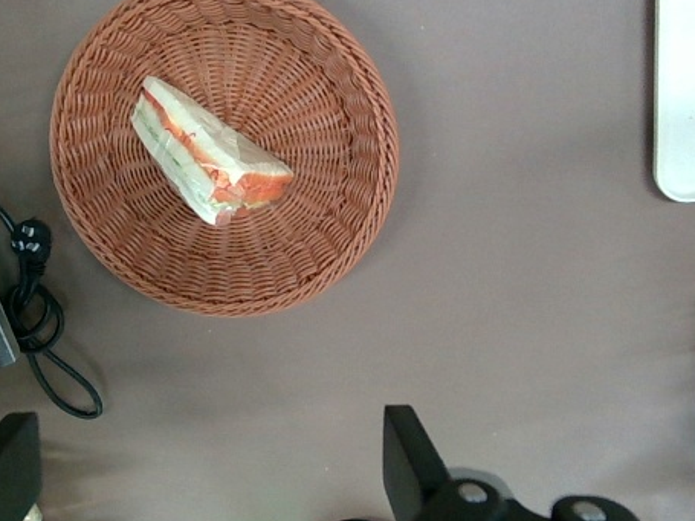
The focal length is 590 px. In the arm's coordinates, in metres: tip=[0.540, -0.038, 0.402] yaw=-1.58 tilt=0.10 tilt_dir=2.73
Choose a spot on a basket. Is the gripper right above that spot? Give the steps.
Basket: pixel (323, 58)
Going straight down, the gripper lands at: (295, 152)
Gap right in the image ≈ 0.024 m
Gap up in the image ≈ 0.082 m
Image right, in the arm's axes = (cos(yaw), sin(yaw)) = (cos(-1.58), sin(-1.58)) = (-0.009, -1.000)
Image up, in the arm's axes = (-sin(yaw), cos(yaw)) = (1.000, -0.009)
Move = gap right × image right + gap up × image up = 0.024 × (-0.009, -1.000) + 0.082 × (1.000, -0.009) = (0.082, -0.025) m
Goal = tip + move = (0.540, -0.038) + (0.082, -0.025) = (0.622, -0.063) m
Length of the move = √(0.082² + (-0.025)²) = 0.086 m
Lined up (within 0.02 m)? 0.086 ≥ 0.02, so no
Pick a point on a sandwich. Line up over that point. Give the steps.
Sandwich: pixel (208, 150)
Going straight down, the gripper lands at: (295, 152)
Gap right in the image ≈ -0.062 m
Gap up in the image ≈ 0.017 m
Image right, in the arm's axes = (cos(yaw), sin(yaw)) = (cos(-1.58), sin(-1.58)) = (-0.009, -1.000)
Image up, in the arm's axes = (-sin(yaw), cos(yaw)) = (1.000, -0.009)
Move = gap right × image right + gap up × image up = -0.062 × (-0.009, -1.000) + 0.017 × (1.000, -0.009) = (0.018, 0.062) m
Goal = tip + move = (0.540, -0.038) + (0.018, 0.062) = (0.558, 0.024) m
Length of the move = √(0.018² + 0.062²) = 0.065 m
Already lined up (within 0.02 m)? 0.065 ≥ 0.02, so no
